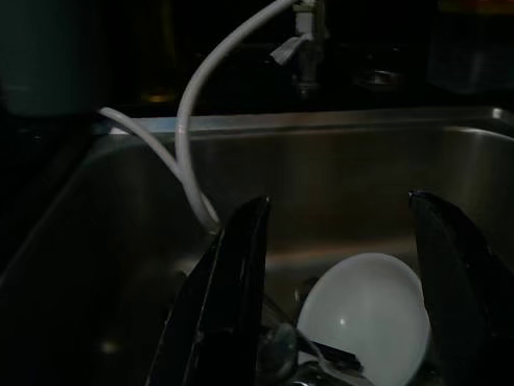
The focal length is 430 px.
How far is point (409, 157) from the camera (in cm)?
55.1
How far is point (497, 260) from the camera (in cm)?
8.1
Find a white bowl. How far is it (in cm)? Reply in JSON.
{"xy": [365, 309], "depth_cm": 46.9}
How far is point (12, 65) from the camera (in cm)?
41.8
